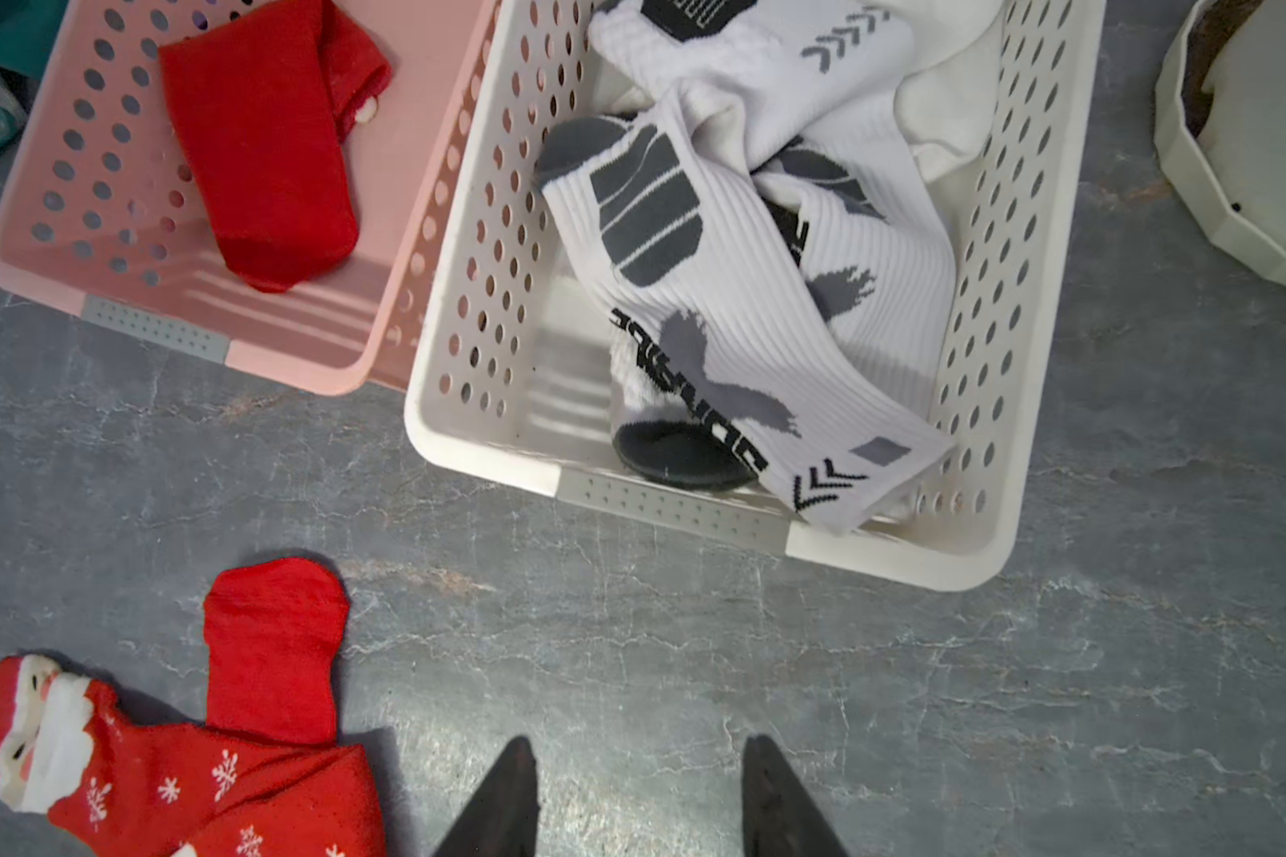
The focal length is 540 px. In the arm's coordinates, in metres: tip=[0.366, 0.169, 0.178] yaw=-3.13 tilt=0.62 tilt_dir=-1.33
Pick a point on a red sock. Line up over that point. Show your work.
Red sock: at (276, 607)
Going straight down, the gripper lands at: (693, 631)
Error right in the picture ≈ -0.228 m
Error up in the picture ≈ 0.006 m
Picture right, in the arm's axes = (cos(yaw), sin(yaw)) = (cos(-3.13), sin(-3.13)) = (-1.000, -0.012)
Picture up, in the arm's axes = (-sin(yaw), cos(yaw)) = (0.012, -1.000)
Move = error right × picture right + error up × picture up = -0.228 × (-1.000, -0.012) + 0.006 × (0.012, -1.000) = (0.228, -0.003) m
Goal = tip + move = (0.366, 0.169) + (0.228, -0.003) = (0.594, 0.166) m
Length of the move = √(0.228² + (-0.003)²) = 0.228 m
Lined up already (within 0.02 m)? 0.228 ≥ 0.02, so no
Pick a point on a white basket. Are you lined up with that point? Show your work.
White basket: at (511, 371)
Going straight down, the gripper lands at: (693, 631)
Error right in the picture ≈ -0.087 m
Error up in the picture ≈ 0.117 m
Picture right, in the arm's axes = (cos(yaw), sin(yaw)) = (cos(-3.13), sin(-3.13)) = (-1.000, -0.012)
Picture up, in the arm's axes = (-sin(yaw), cos(yaw)) = (0.012, -1.000)
Move = error right × picture right + error up × picture up = -0.087 × (-1.000, -0.012) + 0.117 × (0.012, -1.000) = (0.088, -0.116) m
Goal = tip + move = (0.366, 0.169) + (0.088, -0.116) = (0.454, 0.053) m
Length of the move = √(0.088² + (-0.116)²) = 0.146 m
Lined up (within 0.02 m)? 0.146 ≥ 0.02, so no
